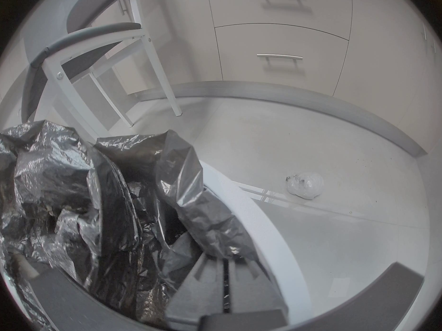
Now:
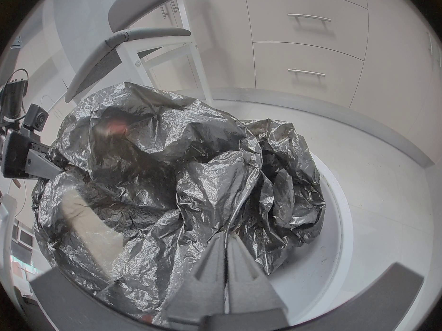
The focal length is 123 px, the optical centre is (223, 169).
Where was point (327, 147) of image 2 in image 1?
[309, 144]
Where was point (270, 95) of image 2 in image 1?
[240, 87]
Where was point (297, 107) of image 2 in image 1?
[273, 99]
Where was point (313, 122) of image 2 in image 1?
[291, 115]
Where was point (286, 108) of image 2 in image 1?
[261, 101]
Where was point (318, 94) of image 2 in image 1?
[296, 82]
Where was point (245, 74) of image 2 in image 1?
[209, 65]
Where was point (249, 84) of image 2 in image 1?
[215, 76]
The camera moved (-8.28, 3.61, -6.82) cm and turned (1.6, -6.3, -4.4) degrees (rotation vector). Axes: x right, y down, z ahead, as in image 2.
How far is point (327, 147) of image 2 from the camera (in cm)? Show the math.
Match in image 1: (309, 144)
Lens distortion: too large to triangulate
Depth by eye: about 39.9 cm
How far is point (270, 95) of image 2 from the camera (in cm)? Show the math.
Match in image 1: (240, 87)
Lens distortion: too large to triangulate
Depth by eye: about 57.1 cm
